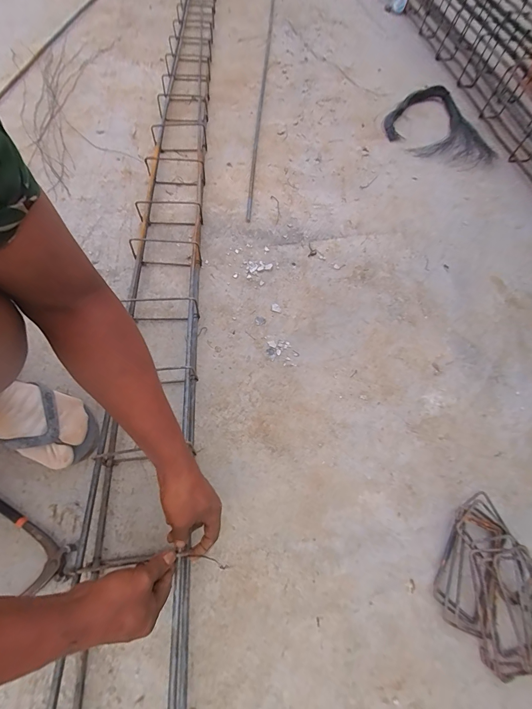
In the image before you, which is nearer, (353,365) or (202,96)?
(353,365)

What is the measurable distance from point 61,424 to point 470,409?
729 millimetres

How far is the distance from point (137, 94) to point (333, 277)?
3.488 feet

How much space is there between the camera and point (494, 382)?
625 mm

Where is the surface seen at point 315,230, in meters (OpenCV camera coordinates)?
(0.127, -0.321, 0.801)

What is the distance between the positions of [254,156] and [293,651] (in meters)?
1.144

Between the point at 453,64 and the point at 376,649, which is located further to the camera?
the point at 453,64

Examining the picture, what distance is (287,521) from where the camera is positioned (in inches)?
19.17

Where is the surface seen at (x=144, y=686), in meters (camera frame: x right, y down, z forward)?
(-0.155, 0.423, 0.394)

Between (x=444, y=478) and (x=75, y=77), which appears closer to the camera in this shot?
(x=444, y=478)

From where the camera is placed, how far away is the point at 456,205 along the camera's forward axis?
0.872 metres

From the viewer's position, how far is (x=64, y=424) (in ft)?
1.658

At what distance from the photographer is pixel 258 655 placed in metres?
0.415

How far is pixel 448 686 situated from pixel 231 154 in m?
1.243

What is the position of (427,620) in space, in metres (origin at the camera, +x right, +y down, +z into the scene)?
(0.231, 0.380, 0.443)

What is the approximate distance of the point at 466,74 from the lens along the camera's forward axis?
130.0 cm

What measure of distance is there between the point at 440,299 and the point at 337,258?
0.255m

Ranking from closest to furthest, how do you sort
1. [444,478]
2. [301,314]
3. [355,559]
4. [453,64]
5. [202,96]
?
[355,559] < [444,478] < [301,314] < [202,96] < [453,64]

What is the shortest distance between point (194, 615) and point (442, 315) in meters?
0.714

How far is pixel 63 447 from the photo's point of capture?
0.494 m

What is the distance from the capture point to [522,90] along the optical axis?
103.3 centimetres

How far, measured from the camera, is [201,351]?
0.619 meters

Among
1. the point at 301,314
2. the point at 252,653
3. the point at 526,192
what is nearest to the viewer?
the point at 252,653
